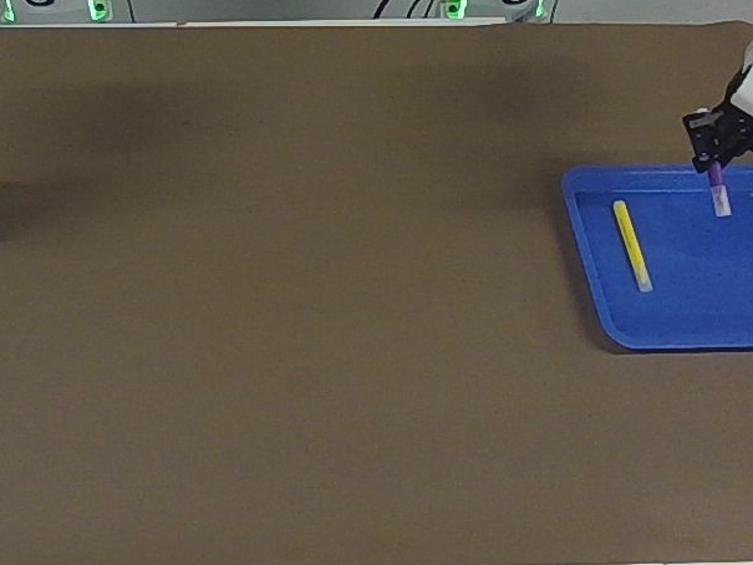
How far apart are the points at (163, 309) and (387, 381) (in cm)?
28.8
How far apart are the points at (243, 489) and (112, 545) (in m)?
0.146
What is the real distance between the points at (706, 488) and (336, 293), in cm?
46.1
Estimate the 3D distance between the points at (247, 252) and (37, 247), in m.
0.274
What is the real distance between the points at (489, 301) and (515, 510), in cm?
24.8
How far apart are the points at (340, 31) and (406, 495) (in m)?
0.713
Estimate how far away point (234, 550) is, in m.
0.793
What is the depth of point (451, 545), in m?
0.800
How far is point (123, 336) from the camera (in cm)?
93.1
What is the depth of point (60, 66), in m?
1.184
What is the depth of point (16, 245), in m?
1.001
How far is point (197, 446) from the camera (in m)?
0.859
